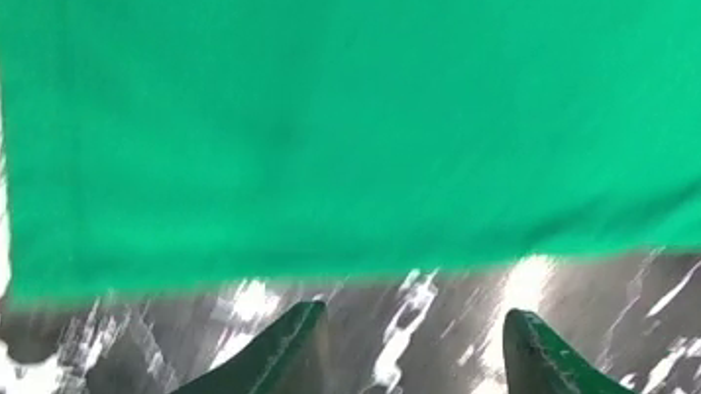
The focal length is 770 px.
Distance from the claw tips to the green cloth at 482,4 is estimated at 141mm.
